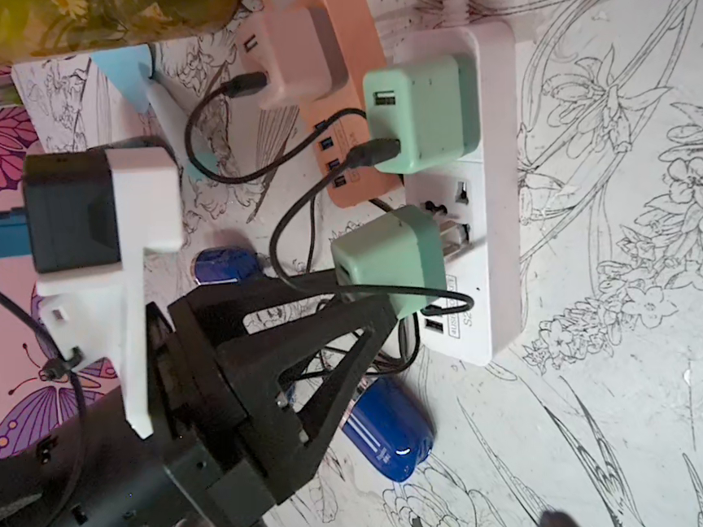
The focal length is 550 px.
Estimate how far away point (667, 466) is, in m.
0.267
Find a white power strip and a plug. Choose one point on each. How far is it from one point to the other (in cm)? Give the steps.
White power strip: at (471, 186), depth ≈ 25.8 cm
Plug: at (286, 44), depth ≈ 26.6 cm
Difference in the image plane ≈ 10.9 cm
Depth difference = 26.6 − 25.8 = 0.8 cm
Straight-line distance = √(difference in the image plane² + depth difference²) = √(10.9² + 0.8²) = 10.9 cm
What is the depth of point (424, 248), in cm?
24.4
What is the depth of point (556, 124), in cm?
25.4
